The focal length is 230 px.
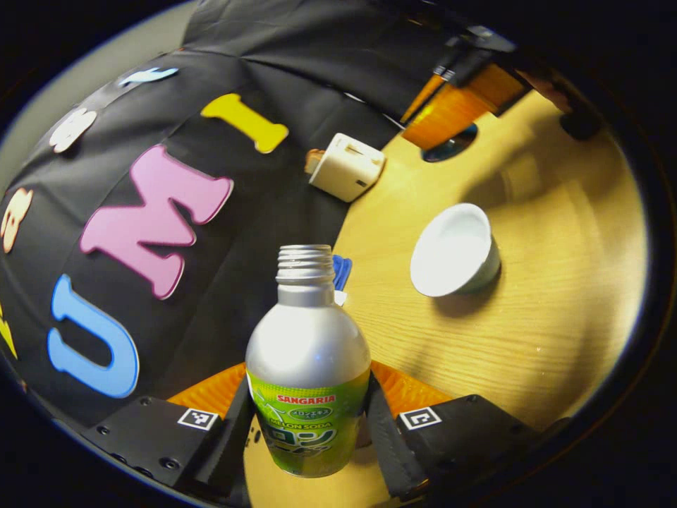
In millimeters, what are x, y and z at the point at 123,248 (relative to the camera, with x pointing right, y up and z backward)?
(-455, 19, -321)

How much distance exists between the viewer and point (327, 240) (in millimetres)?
619

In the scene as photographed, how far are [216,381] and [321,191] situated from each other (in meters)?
0.609

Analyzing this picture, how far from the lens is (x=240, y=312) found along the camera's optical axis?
1.521 ft

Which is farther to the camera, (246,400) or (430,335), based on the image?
(430,335)

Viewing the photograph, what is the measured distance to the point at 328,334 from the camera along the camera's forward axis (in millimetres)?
89

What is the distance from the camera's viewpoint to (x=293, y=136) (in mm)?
600

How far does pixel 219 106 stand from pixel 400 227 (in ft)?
2.147

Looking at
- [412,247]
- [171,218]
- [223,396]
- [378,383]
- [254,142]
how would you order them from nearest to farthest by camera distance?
[223,396], [378,383], [412,247], [171,218], [254,142]

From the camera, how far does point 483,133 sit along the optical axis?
22.7cm

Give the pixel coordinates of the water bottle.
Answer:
(307, 374)

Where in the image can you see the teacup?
(454, 250)

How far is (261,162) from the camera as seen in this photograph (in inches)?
20.94

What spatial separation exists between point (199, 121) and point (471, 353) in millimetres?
765

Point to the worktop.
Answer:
(549,303)

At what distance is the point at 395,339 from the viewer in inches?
9.28

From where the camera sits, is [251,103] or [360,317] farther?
[251,103]

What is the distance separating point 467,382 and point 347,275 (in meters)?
0.336

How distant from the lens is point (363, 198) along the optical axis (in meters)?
0.614

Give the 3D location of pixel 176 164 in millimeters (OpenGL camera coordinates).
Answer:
(-385, 256, -410)
